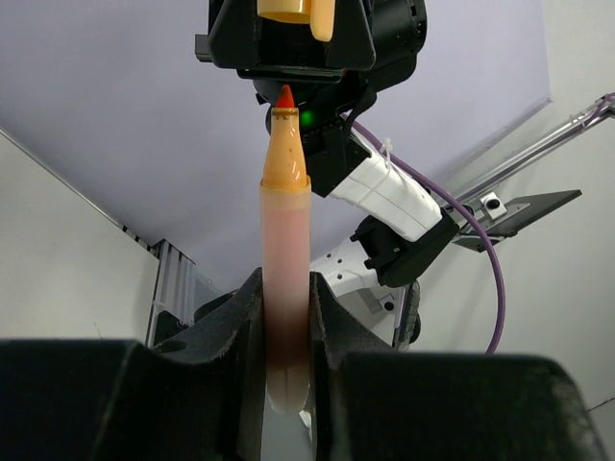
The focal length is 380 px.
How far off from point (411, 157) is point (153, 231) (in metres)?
0.560

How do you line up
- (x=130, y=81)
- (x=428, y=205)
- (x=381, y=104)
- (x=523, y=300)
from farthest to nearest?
(x=523, y=300) > (x=381, y=104) > (x=130, y=81) > (x=428, y=205)

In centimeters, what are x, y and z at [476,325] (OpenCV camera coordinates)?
(60.0, 32.5, 132.0)

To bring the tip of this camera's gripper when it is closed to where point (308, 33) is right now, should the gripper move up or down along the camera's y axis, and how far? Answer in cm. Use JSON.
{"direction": "up", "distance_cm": 10.4}

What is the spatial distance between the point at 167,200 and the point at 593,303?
1529mm

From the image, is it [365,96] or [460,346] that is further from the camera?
[460,346]

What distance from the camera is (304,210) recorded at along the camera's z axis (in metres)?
0.104

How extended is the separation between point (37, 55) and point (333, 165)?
519 millimetres

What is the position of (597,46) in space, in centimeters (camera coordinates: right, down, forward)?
(63.0, -40.3, 80.6)

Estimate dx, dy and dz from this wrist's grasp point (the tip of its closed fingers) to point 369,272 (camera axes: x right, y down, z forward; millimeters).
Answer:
(89, 34, 344)

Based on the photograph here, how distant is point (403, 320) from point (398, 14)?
59.5cm

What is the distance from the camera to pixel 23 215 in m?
0.488

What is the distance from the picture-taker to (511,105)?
80.2 cm

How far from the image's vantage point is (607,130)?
0.956m

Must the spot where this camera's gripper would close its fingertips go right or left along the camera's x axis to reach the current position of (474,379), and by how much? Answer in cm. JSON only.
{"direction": "right", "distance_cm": 2.1}

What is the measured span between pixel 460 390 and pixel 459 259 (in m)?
1.170

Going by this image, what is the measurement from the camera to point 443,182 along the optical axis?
87.3 centimetres

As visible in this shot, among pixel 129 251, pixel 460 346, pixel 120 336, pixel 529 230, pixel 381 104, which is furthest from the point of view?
pixel 460 346

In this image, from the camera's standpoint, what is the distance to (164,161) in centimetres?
67.0

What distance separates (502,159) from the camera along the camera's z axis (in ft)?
2.895

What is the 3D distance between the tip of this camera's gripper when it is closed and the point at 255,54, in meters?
0.091

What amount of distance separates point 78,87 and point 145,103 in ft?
0.319

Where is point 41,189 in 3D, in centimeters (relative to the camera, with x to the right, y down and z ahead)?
(-38.8, -6.4, 54.6)

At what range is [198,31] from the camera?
0.569 metres

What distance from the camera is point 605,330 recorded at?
1520 mm

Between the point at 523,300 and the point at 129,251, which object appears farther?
the point at 523,300

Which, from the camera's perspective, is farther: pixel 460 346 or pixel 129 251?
pixel 460 346
